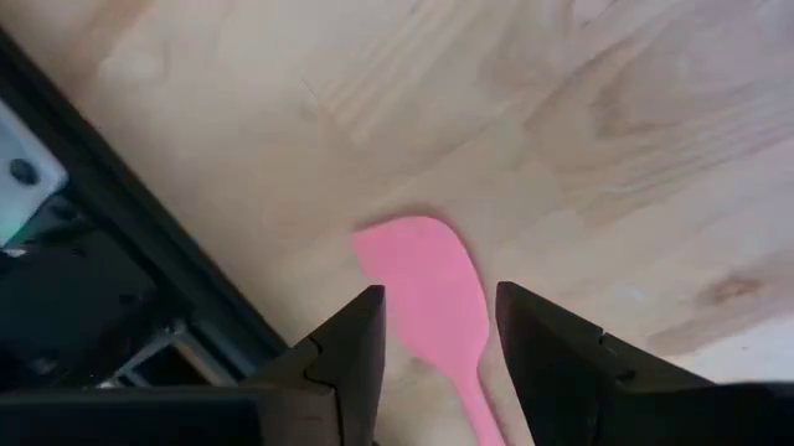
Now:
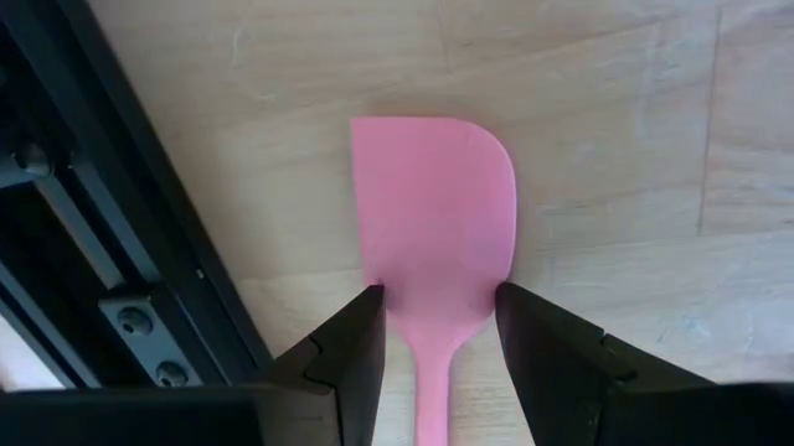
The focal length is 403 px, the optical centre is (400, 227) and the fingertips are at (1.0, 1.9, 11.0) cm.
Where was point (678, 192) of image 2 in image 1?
[558, 212]
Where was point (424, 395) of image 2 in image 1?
[473, 416]
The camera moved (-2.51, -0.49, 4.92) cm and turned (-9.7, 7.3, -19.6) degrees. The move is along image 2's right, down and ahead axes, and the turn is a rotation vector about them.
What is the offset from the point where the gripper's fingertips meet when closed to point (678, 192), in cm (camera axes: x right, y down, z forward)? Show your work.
Match in image 1: (558, 212)
Lens distortion: small
With the camera's turn undone = (558, 212) rotated by (9.7, -7.3, 19.6) degrees = (511, 190)
Disparity in x = 511 − 678 = -167 px
Pixels from centre = 511 − 400 = 111 px
Depth = (focal length × move right − pixels from centre × move ahead) ÷ disparity = (403 × (-2.51) − 111 × 4.92) ÷ (-167) = (-1011.53 − 546.12) ÷ (-167) = -1557.65 ÷ (-167) = 9.3 cm
Right of the camera = (x − centre x) × depth ÷ focal length = (678 − 400) × 9.3 ÷ 403 = 6.4 cm
Down from the camera = (y − centre y) × depth ÷ focal length = (192 − 227) × 9.3 ÷ 403 = -0.8 cm
Offset = (right, down, depth) − fingertips = (6.4, -0.8, 9.3) − (1.0, 1.9, 11.0) = (5.4, -2.7, -1.7) cm
Between the fingers? no
